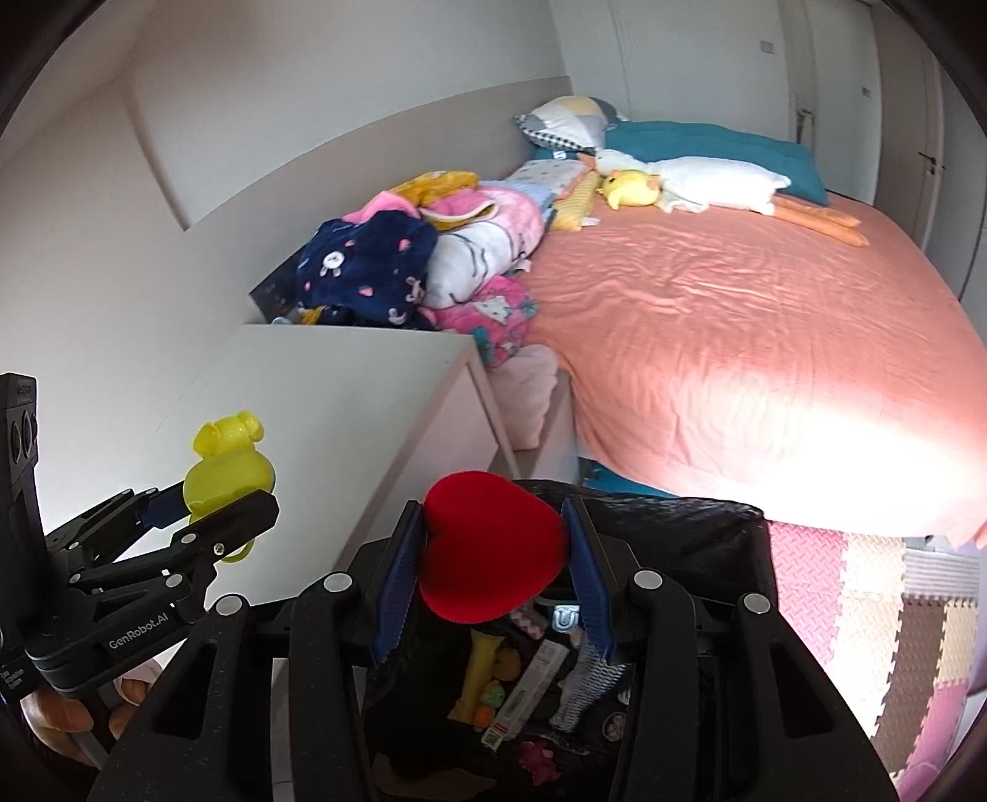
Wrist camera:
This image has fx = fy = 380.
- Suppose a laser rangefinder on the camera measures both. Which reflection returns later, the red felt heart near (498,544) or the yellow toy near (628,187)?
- The yellow toy.
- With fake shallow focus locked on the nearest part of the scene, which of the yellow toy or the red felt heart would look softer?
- The yellow toy.
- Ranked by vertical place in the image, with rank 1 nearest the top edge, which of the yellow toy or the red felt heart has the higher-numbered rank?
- The red felt heart.
